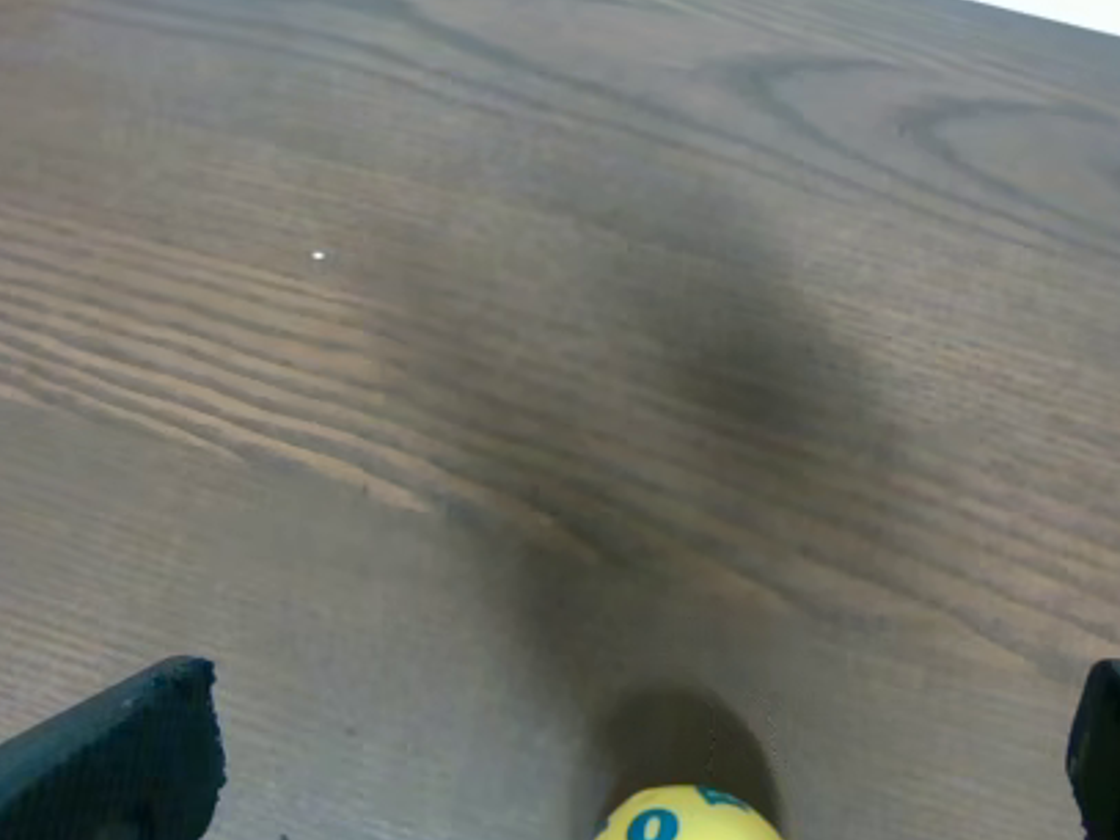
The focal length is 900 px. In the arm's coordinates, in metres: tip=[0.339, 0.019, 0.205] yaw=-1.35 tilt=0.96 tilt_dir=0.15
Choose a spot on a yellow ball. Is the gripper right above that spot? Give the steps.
Yellow ball: pixel (686, 835)
Going straight down, the gripper lands at: (569, 820)
Gap right in the picture ≈ 0.029 m
Gap up in the picture ≈ -0.006 m
Picture right, in the arm's axes = (cos(yaw), sin(yaw)) = (cos(-1.35), sin(-1.35)) = (0.219, -0.976)
Picture up, in the arm's axes = (-sin(yaw), cos(yaw)) = (0.976, 0.219)
Move = gap right · picture right + gap up · picture up = 0.029 · (0.219, -0.976) + (-0.006) · (0.976, 0.219) = (0.000, -0.030) m
New position = tip + move = (0.339, 0.019) + (0.000, -0.030) = (0.339, -0.011) m
Distance to move = √(0.000² + (-0.030)²) = 0.030 m
Lined up (within 0.02 m)? 0.030 ≥ 0.02, so no
